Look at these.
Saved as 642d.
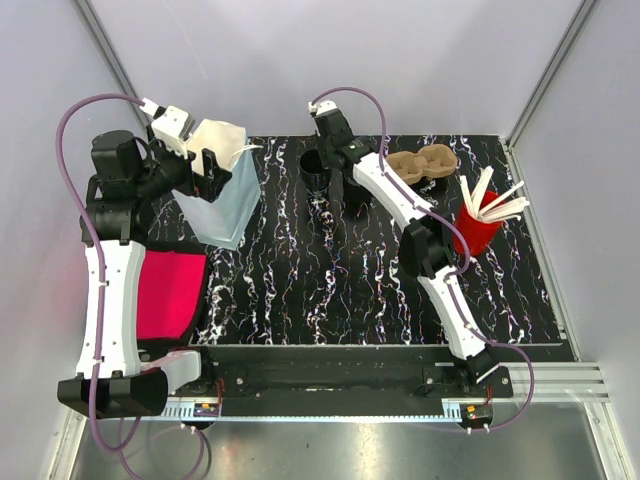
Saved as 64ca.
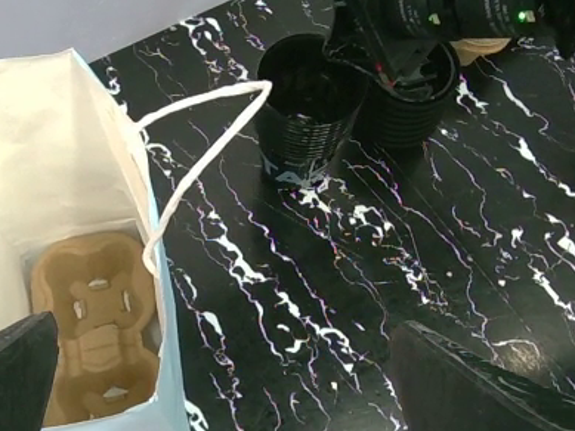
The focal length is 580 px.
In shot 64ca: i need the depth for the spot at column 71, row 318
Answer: From where the picture was taken, the spot at column 71, row 318 is about 0.502 meters away.
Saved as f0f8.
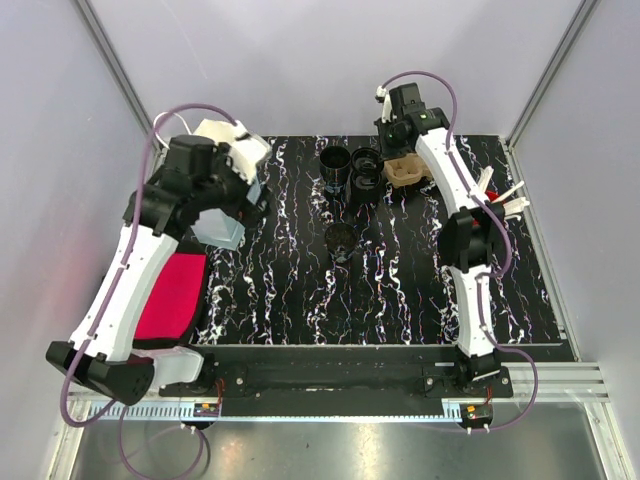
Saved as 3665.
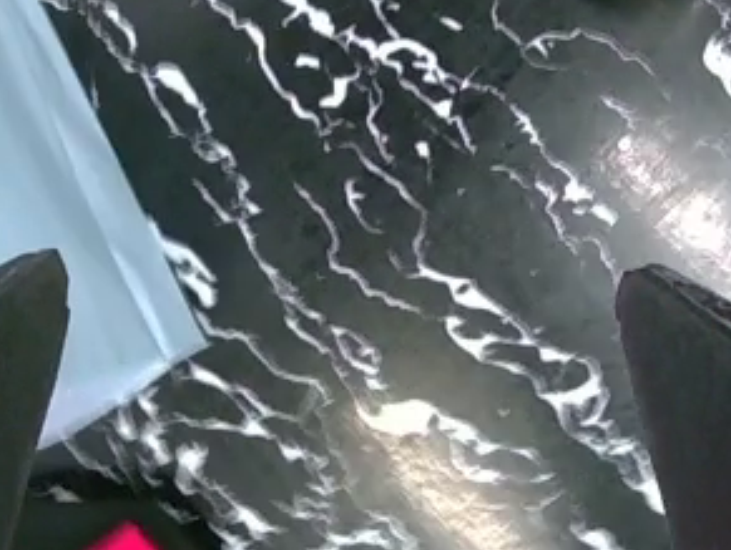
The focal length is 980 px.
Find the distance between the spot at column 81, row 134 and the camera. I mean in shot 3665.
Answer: Seen from the camera, the spot at column 81, row 134 lies at a depth of 0.432 meters.
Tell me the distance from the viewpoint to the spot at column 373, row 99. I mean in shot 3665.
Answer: The estimated depth of the spot at column 373, row 99 from the camera is 0.452 meters.
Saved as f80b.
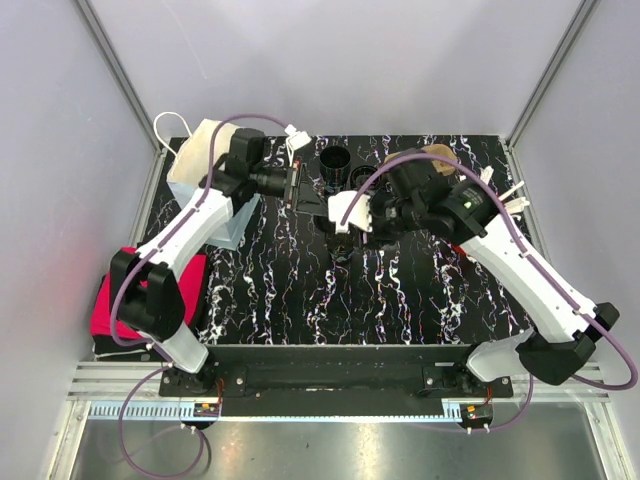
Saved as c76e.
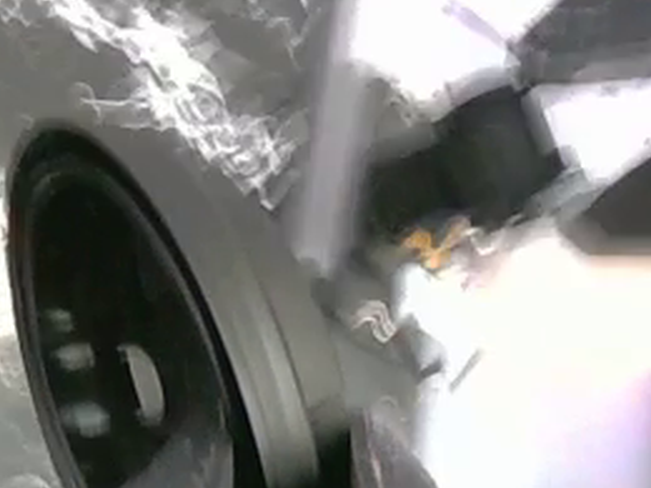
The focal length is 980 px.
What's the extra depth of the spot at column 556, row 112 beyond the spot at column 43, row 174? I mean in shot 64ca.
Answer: The front-to-back separation from the spot at column 43, row 174 back to the spot at column 556, row 112 is 0.248 meters.
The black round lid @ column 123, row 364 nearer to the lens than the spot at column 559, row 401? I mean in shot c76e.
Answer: yes
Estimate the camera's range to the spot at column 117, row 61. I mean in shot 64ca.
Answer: The estimated depth of the spot at column 117, row 61 from the camera is 0.656 meters.
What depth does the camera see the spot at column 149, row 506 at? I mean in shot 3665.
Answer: The estimated depth of the spot at column 149, row 506 from the camera is 0.452 meters.
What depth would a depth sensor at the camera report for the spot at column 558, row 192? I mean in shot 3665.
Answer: The estimated depth of the spot at column 558, row 192 from the camera is 0.443 meters.
